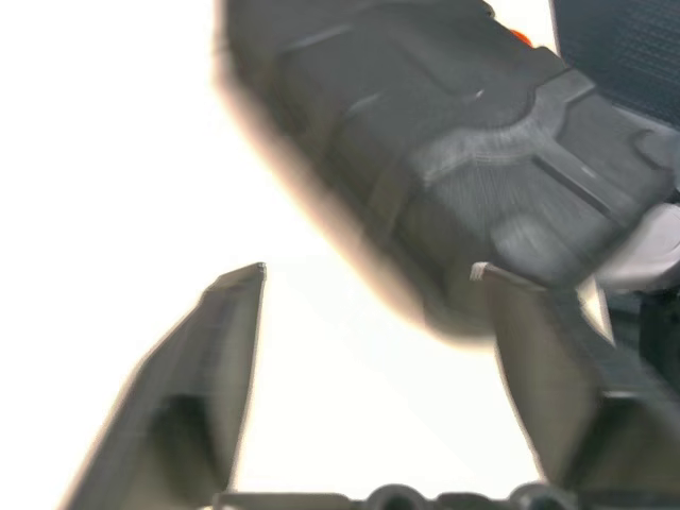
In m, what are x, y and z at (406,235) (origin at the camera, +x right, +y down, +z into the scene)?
(0.028, -0.009, 0.178)

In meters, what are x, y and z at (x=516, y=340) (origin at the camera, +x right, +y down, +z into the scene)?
(0.036, 0.017, 0.085)

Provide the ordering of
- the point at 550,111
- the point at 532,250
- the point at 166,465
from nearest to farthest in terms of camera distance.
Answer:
the point at 166,465 < the point at 532,250 < the point at 550,111

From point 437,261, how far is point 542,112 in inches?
3.33

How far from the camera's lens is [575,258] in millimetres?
154

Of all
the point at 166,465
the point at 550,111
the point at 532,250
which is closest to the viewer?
the point at 166,465

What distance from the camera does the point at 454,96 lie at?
0.604 ft

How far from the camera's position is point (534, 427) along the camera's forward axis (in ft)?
0.253

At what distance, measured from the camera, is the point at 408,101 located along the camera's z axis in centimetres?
18.1

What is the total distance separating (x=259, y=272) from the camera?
0.097 m

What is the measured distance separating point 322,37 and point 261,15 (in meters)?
0.036

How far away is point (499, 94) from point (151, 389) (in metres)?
0.186

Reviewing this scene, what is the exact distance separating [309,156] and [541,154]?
10.5 cm

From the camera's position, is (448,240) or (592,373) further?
(448,240)

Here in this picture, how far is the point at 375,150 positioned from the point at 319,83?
4.2cm

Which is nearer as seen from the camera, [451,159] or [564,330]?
[564,330]

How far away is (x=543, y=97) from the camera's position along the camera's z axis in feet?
0.623

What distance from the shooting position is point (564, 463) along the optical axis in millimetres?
69

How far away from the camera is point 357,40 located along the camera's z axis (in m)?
0.198

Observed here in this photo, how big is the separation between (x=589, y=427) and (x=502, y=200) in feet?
0.357

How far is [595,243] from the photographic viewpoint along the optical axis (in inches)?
6.21

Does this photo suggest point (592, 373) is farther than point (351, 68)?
No

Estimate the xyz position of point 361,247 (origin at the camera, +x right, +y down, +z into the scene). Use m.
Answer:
(0.010, -0.004, 0.198)
